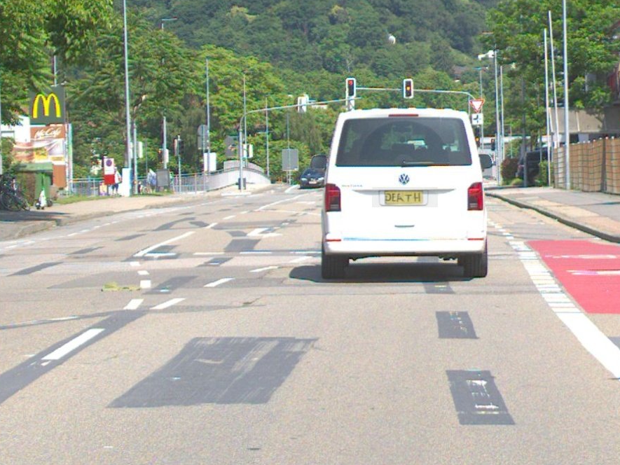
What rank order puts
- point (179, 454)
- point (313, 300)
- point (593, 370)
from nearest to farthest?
point (179, 454) < point (593, 370) < point (313, 300)

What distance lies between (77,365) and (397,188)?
30.5 feet

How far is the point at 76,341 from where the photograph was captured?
19783mm

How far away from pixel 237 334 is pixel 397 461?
838 centimetres

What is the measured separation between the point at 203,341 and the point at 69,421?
225 inches

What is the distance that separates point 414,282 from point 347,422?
14.1 meters

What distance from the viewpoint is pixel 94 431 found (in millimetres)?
13316

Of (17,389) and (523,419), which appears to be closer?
(523,419)

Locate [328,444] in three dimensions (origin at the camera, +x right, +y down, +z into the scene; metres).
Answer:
(0.10, 1.10, 12.60)

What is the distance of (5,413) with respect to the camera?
14325 millimetres

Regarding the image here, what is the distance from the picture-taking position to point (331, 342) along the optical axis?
63.6 feet

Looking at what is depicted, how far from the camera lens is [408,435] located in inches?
511

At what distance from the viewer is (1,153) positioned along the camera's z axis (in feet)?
222

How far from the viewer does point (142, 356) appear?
714 inches

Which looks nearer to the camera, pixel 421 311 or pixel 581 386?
pixel 581 386

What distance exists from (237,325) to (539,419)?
8.06 metres

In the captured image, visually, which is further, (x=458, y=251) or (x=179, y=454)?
(x=458, y=251)

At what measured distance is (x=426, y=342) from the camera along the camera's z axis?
19297mm

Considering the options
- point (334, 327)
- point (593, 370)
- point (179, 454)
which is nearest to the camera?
point (179, 454)

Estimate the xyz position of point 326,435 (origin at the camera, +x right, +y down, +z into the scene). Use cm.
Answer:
(9, 109, 1292)

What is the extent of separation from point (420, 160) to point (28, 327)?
6.09 metres

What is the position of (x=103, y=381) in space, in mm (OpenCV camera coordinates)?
(-1390, 994, 16285)

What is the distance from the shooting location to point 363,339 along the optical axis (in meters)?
19.7
